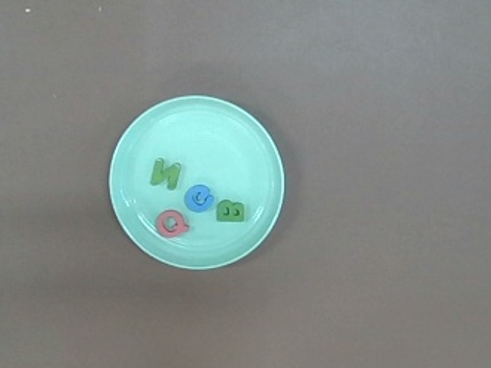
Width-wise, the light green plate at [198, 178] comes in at 0.198m.
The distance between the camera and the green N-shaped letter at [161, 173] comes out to 0.673m.
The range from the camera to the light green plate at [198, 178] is 0.674m.
